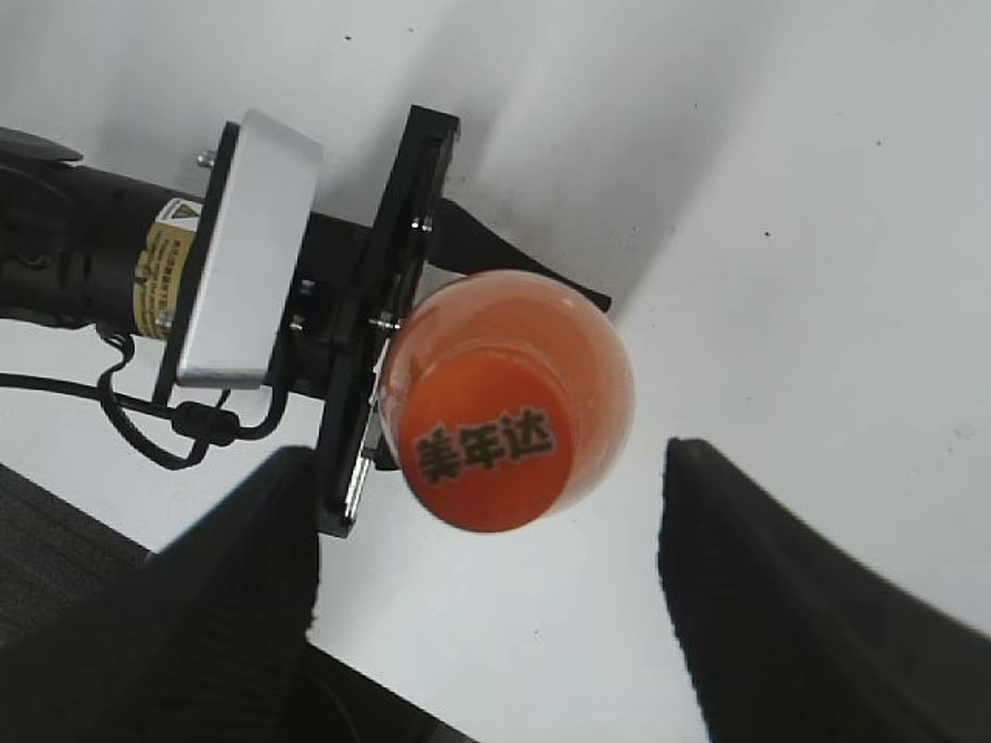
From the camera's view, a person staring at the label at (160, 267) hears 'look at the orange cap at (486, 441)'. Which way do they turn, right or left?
right
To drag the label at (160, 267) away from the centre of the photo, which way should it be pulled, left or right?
left
